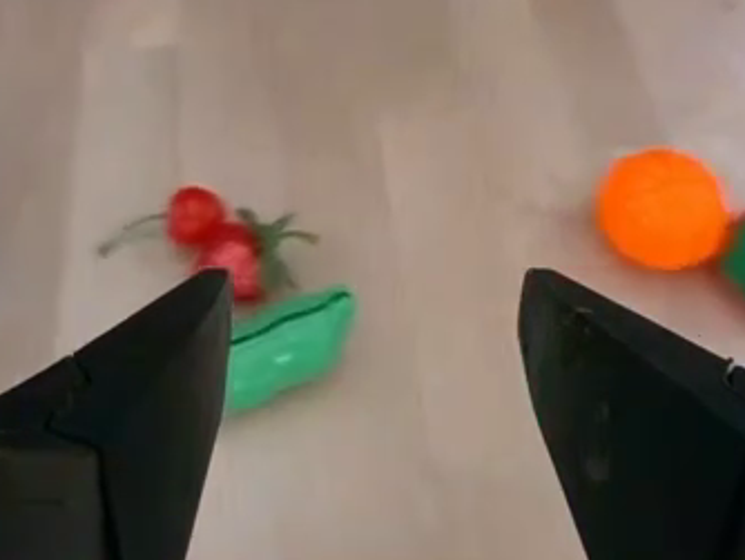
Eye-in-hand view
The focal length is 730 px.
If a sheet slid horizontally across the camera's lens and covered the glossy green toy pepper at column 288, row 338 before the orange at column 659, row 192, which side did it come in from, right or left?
left
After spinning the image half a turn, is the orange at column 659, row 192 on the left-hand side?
yes
